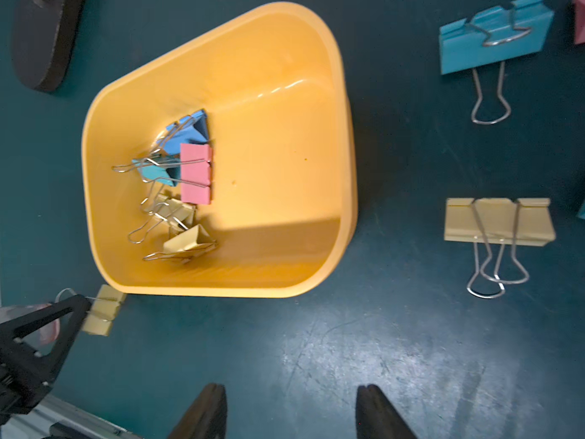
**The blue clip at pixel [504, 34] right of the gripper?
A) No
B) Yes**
B) Yes

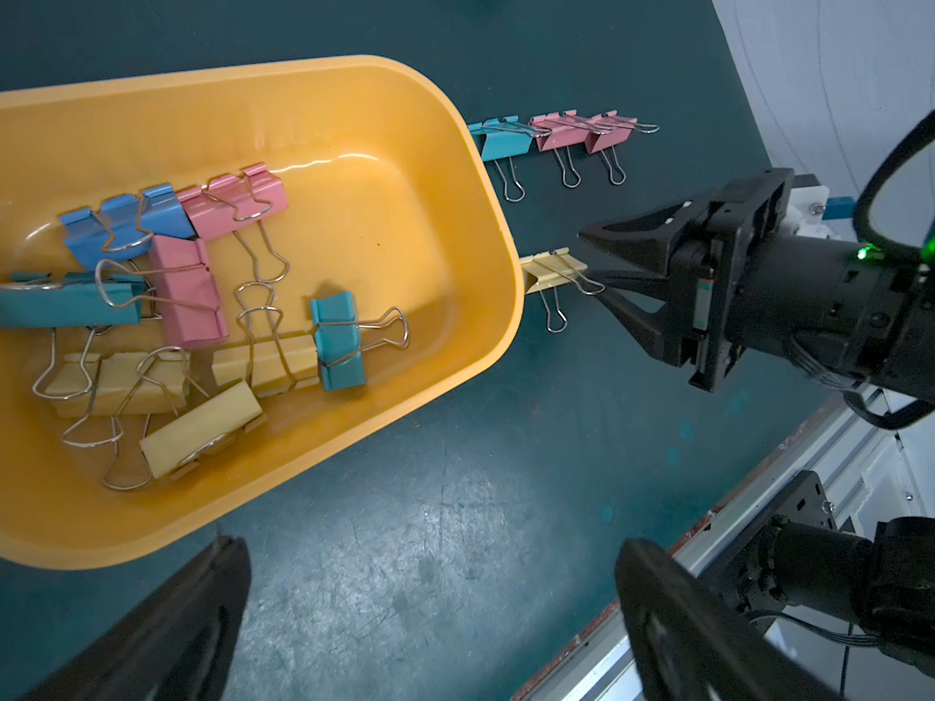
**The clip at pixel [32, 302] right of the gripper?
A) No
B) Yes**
A) No

